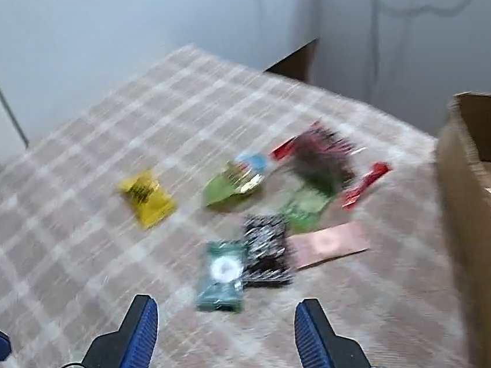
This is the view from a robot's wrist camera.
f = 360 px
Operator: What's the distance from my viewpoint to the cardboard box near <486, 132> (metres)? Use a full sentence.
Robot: The cardboard box near <486, 132> lies at roughly 0.223 m from the camera.
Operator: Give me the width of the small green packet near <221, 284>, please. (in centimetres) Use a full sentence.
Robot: The small green packet near <221, 284> has a width of 2.4 cm.
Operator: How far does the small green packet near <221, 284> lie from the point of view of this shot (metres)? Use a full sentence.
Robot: The estimated depth of the small green packet near <221, 284> from the camera is 0.208 m.
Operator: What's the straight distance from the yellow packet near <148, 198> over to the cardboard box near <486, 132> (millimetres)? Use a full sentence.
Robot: A string stretched from the yellow packet near <148, 198> to the cardboard box near <486, 132> would measure 272 mm.
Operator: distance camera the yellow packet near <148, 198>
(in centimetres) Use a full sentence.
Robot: The camera is separated from the yellow packet near <148, 198> by 25.7 cm.
